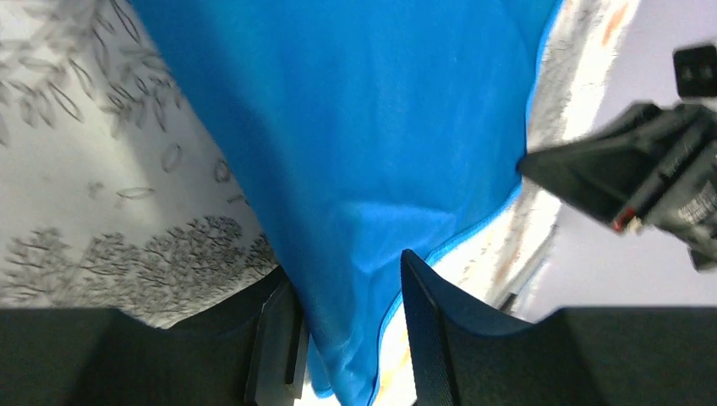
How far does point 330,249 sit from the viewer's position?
0.490ft

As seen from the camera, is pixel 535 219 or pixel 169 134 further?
pixel 535 219

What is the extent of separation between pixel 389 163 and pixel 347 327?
0.263 feet

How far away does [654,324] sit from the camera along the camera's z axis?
0.03 m

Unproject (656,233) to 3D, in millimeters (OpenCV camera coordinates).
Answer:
(505, 46, 612)

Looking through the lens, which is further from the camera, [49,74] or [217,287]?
[217,287]

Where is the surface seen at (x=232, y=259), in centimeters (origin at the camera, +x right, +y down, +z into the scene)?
(-4.4, 1.8, 12.4)

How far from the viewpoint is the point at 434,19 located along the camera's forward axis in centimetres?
15.4

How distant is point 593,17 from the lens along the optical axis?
331 mm

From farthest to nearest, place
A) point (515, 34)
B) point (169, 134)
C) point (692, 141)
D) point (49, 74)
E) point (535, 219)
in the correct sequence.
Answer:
point (535, 219), point (692, 141), point (515, 34), point (169, 134), point (49, 74)

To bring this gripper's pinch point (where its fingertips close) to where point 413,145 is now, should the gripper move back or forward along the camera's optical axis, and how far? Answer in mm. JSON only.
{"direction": "forward", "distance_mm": 29}

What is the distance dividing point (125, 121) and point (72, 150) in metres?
0.01

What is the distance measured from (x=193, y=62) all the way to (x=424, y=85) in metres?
0.11

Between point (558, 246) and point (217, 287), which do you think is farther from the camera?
point (558, 246)

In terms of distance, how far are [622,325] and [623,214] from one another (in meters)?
0.28

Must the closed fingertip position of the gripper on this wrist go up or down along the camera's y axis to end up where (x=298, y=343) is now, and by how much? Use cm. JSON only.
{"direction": "down", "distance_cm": 2.2}

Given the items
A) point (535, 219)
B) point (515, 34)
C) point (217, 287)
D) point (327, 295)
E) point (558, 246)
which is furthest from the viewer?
point (558, 246)

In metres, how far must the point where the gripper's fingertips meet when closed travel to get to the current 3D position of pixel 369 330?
0.07

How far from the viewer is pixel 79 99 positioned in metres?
0.07

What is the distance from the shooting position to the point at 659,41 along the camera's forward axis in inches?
20.00

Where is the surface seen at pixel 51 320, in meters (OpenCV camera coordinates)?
(-0.029, 0.011, 0.034)

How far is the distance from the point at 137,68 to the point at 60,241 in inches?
1.72

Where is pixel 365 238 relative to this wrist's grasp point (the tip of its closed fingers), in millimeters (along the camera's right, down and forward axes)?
(5, -4, 21)

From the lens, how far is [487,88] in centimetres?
21.6

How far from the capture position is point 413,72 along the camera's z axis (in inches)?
6.18

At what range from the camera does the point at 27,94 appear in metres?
0.07
